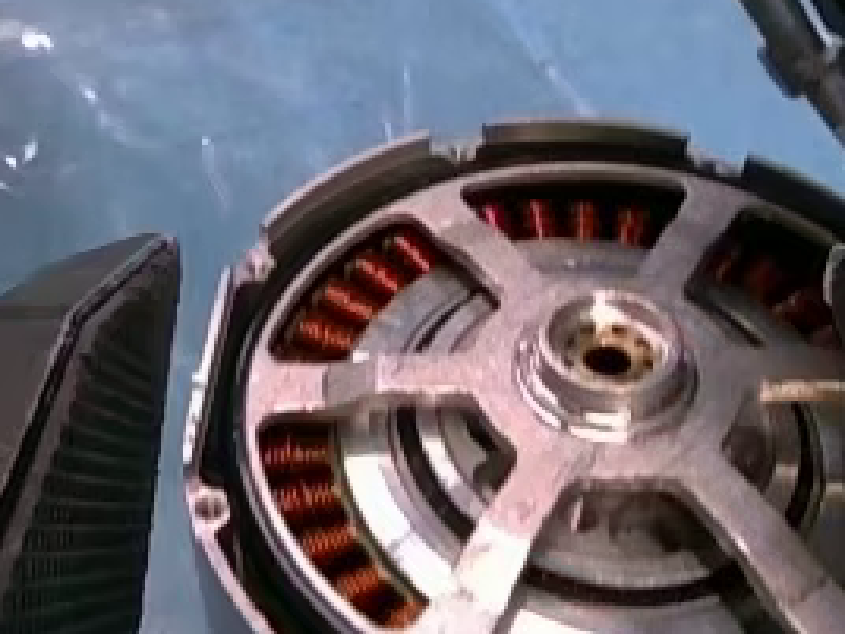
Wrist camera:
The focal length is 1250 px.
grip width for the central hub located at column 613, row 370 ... 1.7 cm
